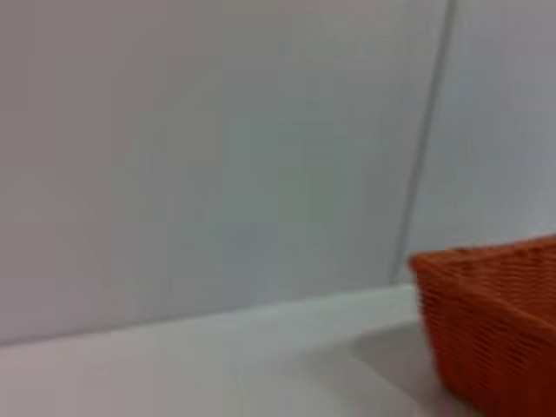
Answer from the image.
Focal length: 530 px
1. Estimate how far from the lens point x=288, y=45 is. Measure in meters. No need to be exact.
Looks like 0.51 m.
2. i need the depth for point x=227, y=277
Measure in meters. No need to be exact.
Its depth is about 0.55 m.
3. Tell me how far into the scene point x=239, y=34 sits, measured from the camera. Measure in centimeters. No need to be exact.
About 48 cm.
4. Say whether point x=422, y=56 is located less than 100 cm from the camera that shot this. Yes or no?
Yes.
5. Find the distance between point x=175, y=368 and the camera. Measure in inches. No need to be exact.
18 in from the camera.
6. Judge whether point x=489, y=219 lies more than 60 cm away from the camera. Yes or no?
Yes.
